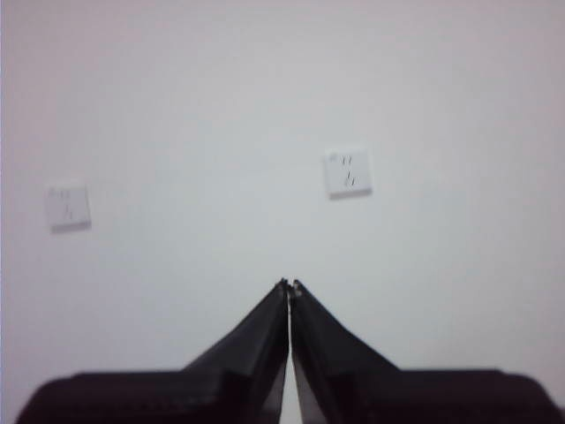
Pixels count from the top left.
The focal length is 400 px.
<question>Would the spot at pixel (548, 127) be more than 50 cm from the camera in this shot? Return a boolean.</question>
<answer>true</answer>
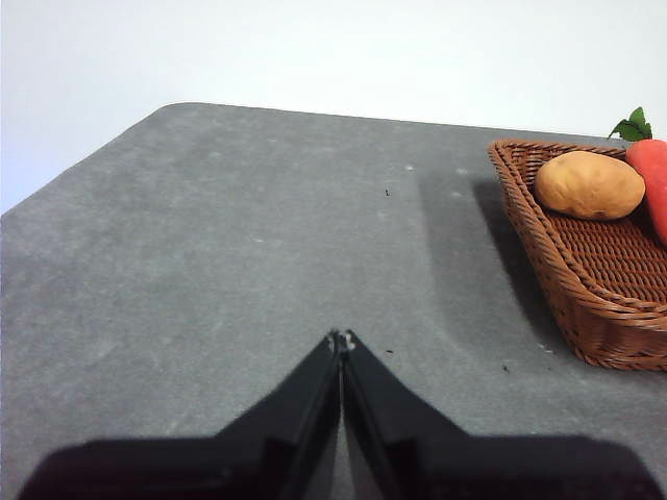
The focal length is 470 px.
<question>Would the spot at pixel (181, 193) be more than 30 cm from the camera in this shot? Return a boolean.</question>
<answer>true</answer>
